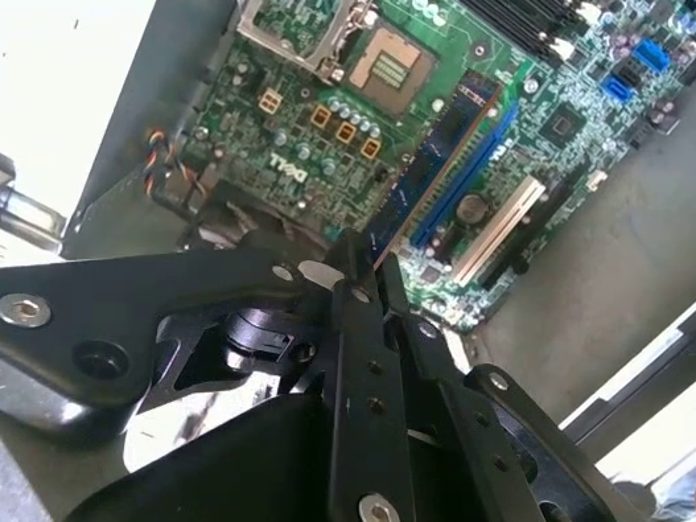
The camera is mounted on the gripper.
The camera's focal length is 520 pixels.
> Distance of the surface at (x=194, y=186) from the lens?
Around 30.9 centimetres.
> Looking at this photo, what's the depth of the surface at (x=337, y=418)?
Around 7.6 centimetres.
> I'd like the distance from the camera to the surface at (x=215, y=521).
Around 6.0 centimetres.
> Depth to the surface at (x=296, y=5), please.
Around 29.9 centimetres.
> Work out how far the surface at (x=359, y=0) is from the surface at (x=337, y=418).
Around 27.5 centimetres.
> The surface at (x=359, y=0): more than 12 centimetres from the lens or not? Answer yes or no.
Yes.
> Estimate how far from the lens the surface at (x=185, y=216) is.
Around 29.0 centimetres.
